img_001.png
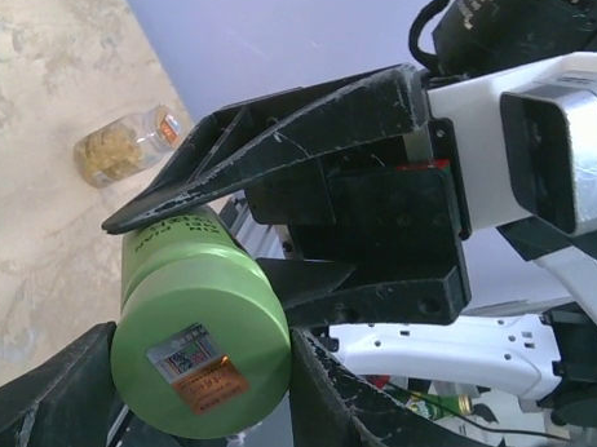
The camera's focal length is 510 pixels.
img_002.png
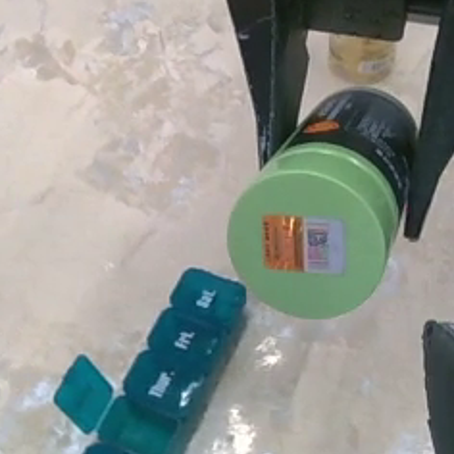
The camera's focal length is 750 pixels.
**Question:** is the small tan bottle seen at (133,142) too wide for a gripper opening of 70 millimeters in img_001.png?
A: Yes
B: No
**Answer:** B: No

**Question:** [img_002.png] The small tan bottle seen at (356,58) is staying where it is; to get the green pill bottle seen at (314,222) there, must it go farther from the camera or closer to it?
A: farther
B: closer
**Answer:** A: farther

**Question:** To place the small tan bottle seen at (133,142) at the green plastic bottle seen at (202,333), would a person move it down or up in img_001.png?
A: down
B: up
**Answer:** A: down

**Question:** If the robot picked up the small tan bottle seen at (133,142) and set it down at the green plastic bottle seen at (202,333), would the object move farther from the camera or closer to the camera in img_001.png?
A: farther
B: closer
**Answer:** B: closer

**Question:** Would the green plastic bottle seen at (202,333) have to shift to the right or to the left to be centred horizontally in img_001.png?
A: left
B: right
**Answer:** B: right

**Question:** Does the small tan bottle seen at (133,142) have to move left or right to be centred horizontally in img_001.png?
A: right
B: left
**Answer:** A: right

